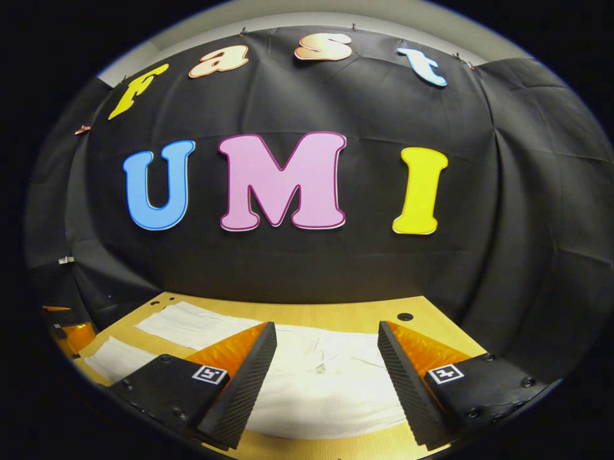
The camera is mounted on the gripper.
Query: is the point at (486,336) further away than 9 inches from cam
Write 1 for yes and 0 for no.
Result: 1
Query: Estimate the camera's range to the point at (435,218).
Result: 22.4 inches
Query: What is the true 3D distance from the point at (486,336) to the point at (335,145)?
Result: 38.4 inches
